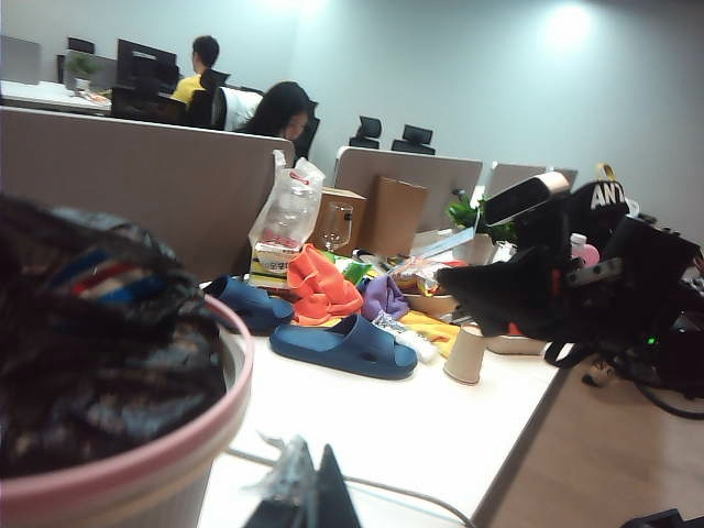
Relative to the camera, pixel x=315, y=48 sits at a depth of 5.9 metres.
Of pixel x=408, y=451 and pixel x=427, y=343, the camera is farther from pixel x=427, y=343.
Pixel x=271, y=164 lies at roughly 1.1 metres from the camera.
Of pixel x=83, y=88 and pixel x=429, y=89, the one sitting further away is pixel x=429, y=89.
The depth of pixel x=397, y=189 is 1.6 metres.
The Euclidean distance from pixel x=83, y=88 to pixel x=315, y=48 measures 2.7 metres.
